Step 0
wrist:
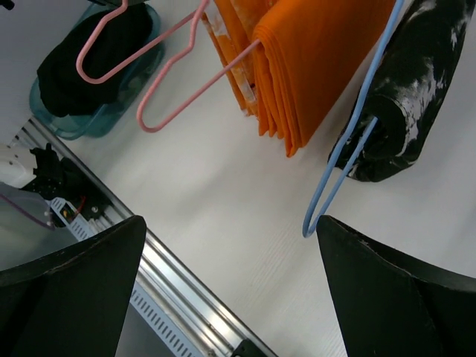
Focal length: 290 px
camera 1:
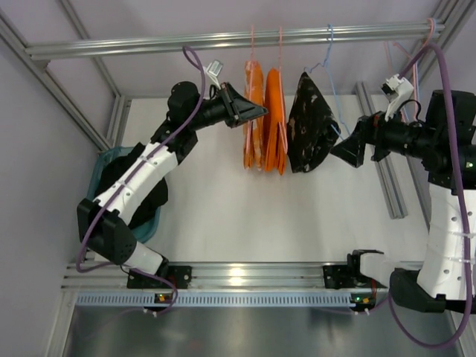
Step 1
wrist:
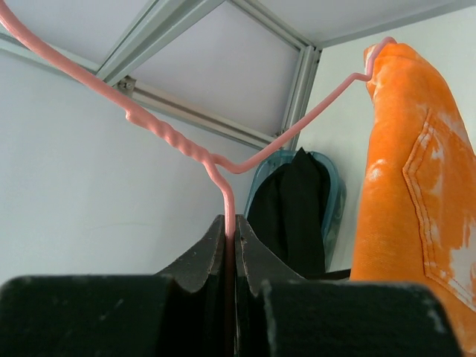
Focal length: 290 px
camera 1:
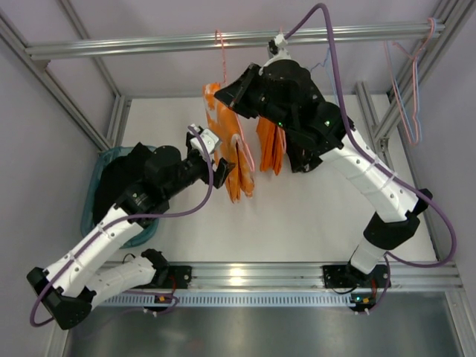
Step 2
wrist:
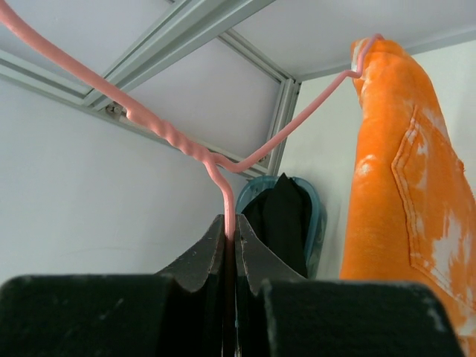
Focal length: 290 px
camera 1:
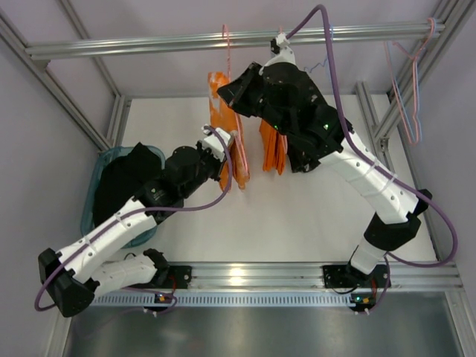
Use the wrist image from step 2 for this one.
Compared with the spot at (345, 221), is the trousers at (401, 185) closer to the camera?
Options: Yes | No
Yes
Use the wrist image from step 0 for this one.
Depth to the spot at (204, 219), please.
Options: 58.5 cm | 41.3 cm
58.5 cm
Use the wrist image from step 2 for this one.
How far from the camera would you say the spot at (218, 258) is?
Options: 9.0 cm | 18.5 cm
9.0 cm
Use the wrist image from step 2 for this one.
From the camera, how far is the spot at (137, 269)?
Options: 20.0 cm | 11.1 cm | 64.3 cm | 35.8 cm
64.3 cm
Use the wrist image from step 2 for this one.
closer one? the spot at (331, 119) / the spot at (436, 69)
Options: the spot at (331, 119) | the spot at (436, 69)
the spot at (436, 69)
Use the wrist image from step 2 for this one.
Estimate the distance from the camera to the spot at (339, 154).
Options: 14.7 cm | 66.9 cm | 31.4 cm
66.9 cm
